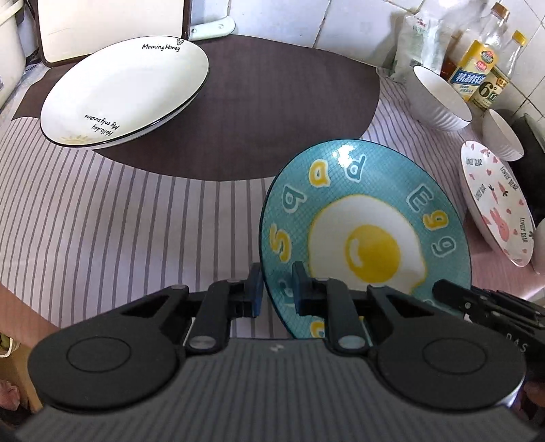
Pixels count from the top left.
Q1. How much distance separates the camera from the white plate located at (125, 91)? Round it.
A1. 0.22 m

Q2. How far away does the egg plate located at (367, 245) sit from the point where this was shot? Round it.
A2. 0.19 m

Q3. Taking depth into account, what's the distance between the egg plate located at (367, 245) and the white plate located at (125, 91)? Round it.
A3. 0.29 m

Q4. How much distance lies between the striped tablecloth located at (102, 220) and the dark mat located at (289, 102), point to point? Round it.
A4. 0.22 m

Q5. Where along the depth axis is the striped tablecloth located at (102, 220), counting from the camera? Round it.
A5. 0.16 m

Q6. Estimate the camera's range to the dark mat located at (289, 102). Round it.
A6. 0.26 m

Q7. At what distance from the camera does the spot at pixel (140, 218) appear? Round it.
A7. 0.17 m

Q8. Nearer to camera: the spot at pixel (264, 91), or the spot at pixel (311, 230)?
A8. the spot at pixel (311, 230)

